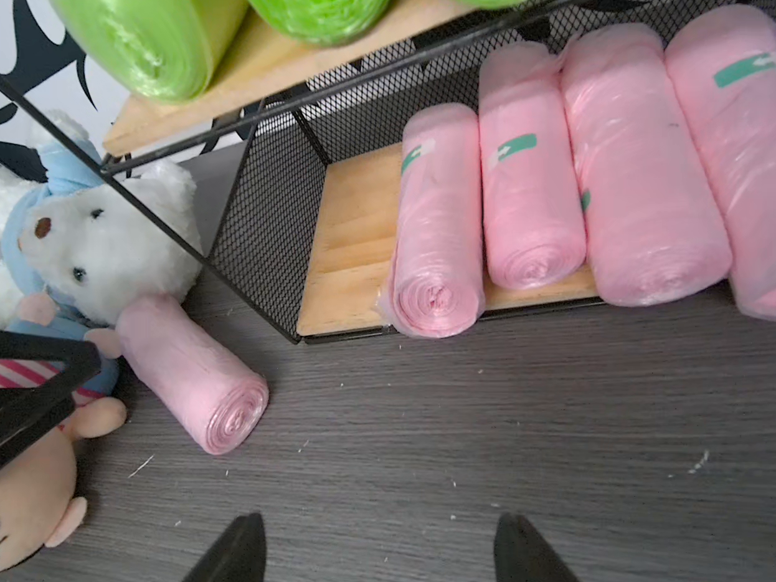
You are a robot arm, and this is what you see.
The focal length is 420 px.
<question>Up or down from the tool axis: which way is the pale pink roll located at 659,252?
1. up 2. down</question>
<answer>1. up</answer>
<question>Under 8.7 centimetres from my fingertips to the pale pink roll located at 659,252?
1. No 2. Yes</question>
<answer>1. No</answer>
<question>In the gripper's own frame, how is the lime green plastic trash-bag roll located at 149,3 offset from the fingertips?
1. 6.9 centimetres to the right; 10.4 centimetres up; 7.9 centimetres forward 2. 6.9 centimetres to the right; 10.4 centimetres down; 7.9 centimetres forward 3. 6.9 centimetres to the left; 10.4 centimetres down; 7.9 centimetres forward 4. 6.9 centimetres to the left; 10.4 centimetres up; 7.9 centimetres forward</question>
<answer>4. 6.9 centimetres to the left; 10.4 centimetres up; 7.9 centimetres forward</answer>
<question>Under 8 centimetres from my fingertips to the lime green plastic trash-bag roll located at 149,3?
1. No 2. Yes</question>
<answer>1. No</answer>
